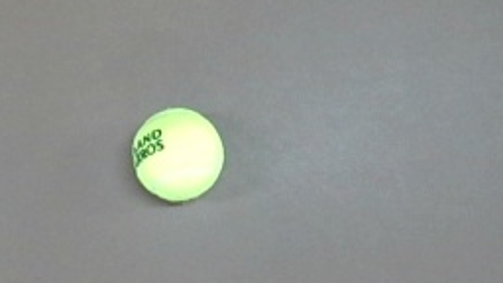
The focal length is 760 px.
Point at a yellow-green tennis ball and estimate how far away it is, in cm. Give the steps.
Position in the image: (175, 152)
Edge pixels: (145, 123), (211, 188)
Span in pixels = √((211 - 145)² + (188 - 123)²) = 93 px
Actual span ≈ 6.7 cm
Distance = focal length × actual span / span in pixels = 760 × 6.7 / 93 = 54.8 cm
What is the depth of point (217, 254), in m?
0.60
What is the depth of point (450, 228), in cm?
59.6
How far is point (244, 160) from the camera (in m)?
0.60
